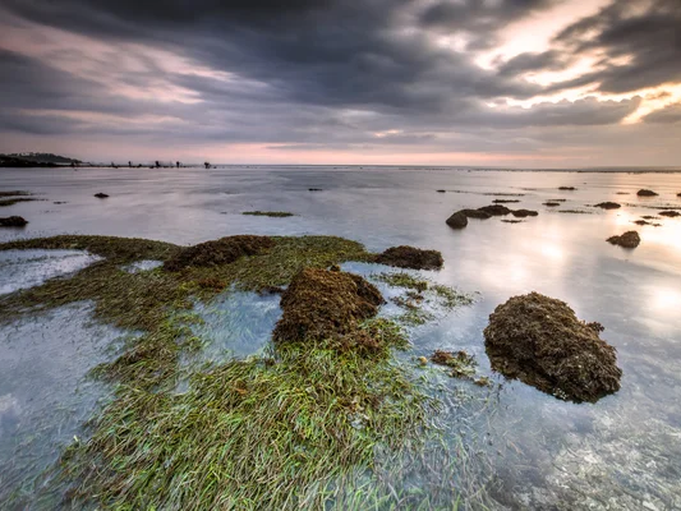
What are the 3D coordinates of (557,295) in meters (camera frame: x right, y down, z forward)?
(7.49, 1.39, 10.23)

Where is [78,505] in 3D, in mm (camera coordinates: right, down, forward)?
(-3092, 2962, 3761)

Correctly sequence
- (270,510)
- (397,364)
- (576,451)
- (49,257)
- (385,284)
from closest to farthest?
(270,510), (576,451), (397,364), (385,284), (49,257)

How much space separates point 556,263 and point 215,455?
15.7 metres

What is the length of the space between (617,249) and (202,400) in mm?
21620

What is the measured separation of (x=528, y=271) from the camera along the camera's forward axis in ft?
42.5

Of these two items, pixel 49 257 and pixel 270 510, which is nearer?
pixel 270 510

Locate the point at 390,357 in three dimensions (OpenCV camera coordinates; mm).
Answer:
(1073, 2163, 6471)

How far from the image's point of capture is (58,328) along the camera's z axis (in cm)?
773

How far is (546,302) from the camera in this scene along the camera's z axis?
730 cm

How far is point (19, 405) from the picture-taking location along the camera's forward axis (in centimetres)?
530

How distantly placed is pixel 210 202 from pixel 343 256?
31931 mm

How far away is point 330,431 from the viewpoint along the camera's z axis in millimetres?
4555

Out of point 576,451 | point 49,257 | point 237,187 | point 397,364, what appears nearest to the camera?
point 576,451

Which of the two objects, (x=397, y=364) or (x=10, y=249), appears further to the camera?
(x=10, y=249)

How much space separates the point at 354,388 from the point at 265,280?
20.4ft

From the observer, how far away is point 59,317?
8288mm

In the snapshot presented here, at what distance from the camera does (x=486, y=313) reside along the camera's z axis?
8.64 meters

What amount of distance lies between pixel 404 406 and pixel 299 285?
14.6 feet

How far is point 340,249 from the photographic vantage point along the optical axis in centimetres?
1522

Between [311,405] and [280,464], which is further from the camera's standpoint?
[311,405]

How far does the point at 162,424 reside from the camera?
15.4 ft

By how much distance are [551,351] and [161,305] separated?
31.8ft
